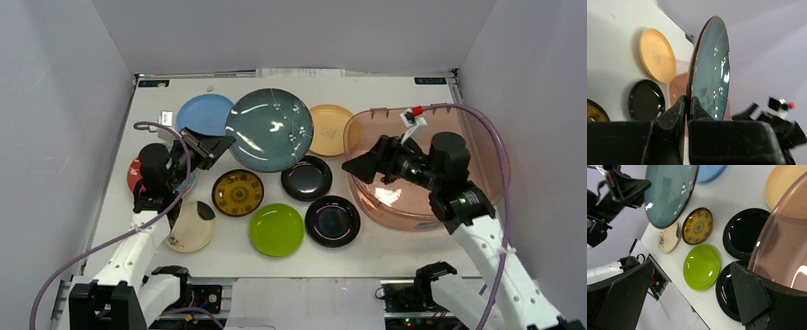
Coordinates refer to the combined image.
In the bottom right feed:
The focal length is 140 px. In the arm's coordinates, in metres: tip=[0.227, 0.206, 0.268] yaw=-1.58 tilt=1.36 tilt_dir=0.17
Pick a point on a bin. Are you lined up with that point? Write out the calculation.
Bin: pixel (783, 243)
Going straight down, the gripper lands at: (759, 288)
Error right in the image ≈ 0.072 m
Error up in the image ≈ 0.096 m
Image right, in the arm's axes = (cos(yaw), sin(yaw)) = (cos(-1.58), sin(-1.58)) = (-0.009, -1.000)
Image up, in the arm's axes = (-sin(yaw), cos(yaw)) = (1.000, -0.009)
Move = error right × image right + error up × image up = 0.072 × (-0.009, -1.000) + 0.096 × (1.000, -0.009) = (0.095, -0.073) m
Target = tip + move = (0.227, 0.206) + (0.095, -0.073) = (0.322, 0.133) m
Length of the move = √(0.095² + (-0.073)²) = 0.120 m
Lined up (within 0.02 m)? 0.120 ≥ 0.02, so no
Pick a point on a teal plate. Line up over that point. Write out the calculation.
Teal plate: pixel (669, 192)
Going straight down, the gripper lands at: (759, 288)
Error right in the image ≈ -0.085 m
Error up in the image ≈ 0.179 m
Image right, in the arm's axes = (cos(yaw), sin(yaw)) = (cos(-1.58), sin(-1.58)) = (-0.009, -1.000)
Image up, in the arm's axes = (-sin(yaw), cos(yaw)) = (1.000, -0.009)
Move = error right × image right + error up × image up = -0.085 × (-0.009, -1.000) + 0.179 × (1.000, -0.009) = (0.180, 0.083) m
Target = tip + move = (0.227, 0.206) + (0.180, 0.083) = (0.407, 0.289) m
Length of the move = √(0.180² + 0.083²) = 0.198 m
Lined up before the move (within 0.02 m)? 0.198 ≥ 0.02, so no
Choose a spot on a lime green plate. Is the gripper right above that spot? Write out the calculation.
Lime green plate: pixel (701, 266)
Going straight down, the gripper lands at: (759, 288)
Error right in the image ≈ -0.172 m
Error up in the image ≈ 0.085 m
Image right, in the arm's axes = (cos(yaw), sin(yaw)) = (cos(-1.58), sin(-1.58)) = (-0.009, -1.000)
Image up, in the arm's axes = (-sin(yaw), cos(yaw)) = (1.000, -0.009)
Move = error right × image right + error up × image up = -0.172 × (-0.009, -1.000) + 0.085 × (1.000, -0.009) = (0.087, 0.171) m
Target = tip + move = (0.227, 0.206) + (0.087, 0.171) = (0.314, 0.377) m
Length of the move = √(0.087² + 0.171²) = 0.192 m
Lined up (within 0.02 m)? 0.192 ≥ 0.02, so no
